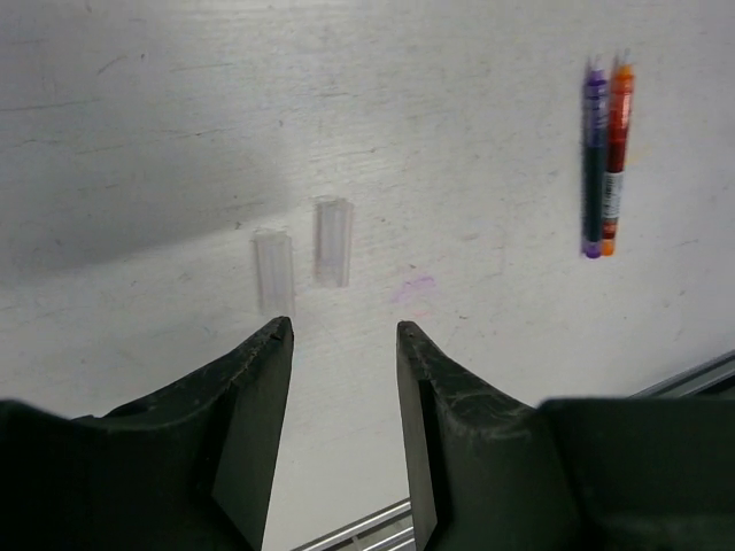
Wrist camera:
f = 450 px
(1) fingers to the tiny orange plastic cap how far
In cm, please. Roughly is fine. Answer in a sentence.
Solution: The tiny orange plastic cap lies roughly 22 centimetres from the fingertips.
